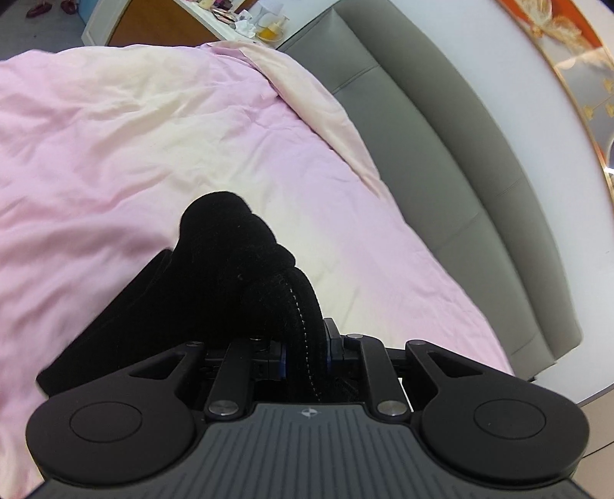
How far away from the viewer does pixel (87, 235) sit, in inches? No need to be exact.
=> Depth: 8 inches.
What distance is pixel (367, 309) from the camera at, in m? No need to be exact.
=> 0.44 metres.
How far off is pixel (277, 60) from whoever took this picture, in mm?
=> The camera is 548 millimetres from pixel (277, 60).
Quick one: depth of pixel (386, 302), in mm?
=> Depth: 502 millimetres.
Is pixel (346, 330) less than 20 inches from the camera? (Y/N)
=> Y
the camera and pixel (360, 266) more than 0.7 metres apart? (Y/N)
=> N
